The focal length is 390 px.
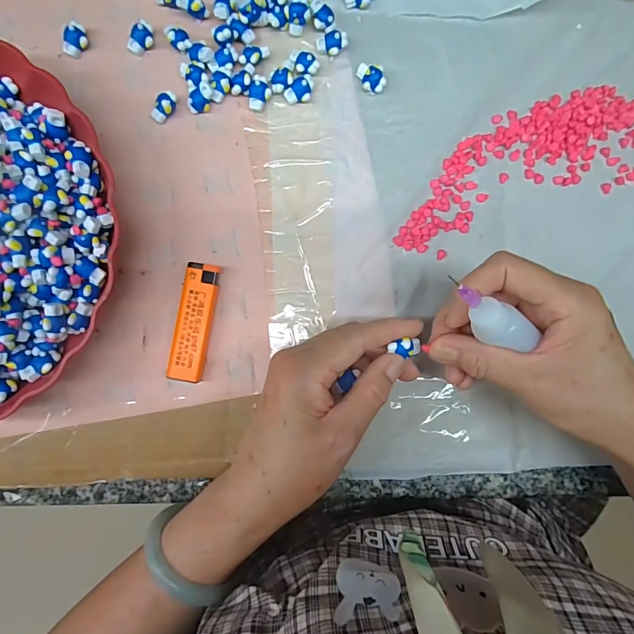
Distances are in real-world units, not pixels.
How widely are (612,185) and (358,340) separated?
23.1 centimetres

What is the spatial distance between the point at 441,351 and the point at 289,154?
174 mm

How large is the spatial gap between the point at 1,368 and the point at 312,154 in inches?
9.81

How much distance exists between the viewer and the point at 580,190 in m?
0.29

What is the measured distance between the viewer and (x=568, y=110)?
0.28m

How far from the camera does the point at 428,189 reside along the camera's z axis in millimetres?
282

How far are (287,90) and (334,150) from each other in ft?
0.17

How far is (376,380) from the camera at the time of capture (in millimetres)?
222

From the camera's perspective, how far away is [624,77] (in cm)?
29.3

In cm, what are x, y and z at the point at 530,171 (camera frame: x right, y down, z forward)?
(15.6, -10.6, 28.7)

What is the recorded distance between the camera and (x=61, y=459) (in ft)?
0.90

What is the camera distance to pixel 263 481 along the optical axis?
207 millimetres

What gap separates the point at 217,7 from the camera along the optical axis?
0.27m

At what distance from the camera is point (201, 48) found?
0.889 feet

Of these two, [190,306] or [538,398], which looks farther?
[190,306]

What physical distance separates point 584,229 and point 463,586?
25.3 centimetres

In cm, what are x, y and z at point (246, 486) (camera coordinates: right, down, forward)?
(-3.8, 9.1, 21.2)

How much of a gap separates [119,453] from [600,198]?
0.39m

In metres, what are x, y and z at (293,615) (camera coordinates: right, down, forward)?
(-0.011, 0.142, 0.186)

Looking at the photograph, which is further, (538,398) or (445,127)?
(445,127)
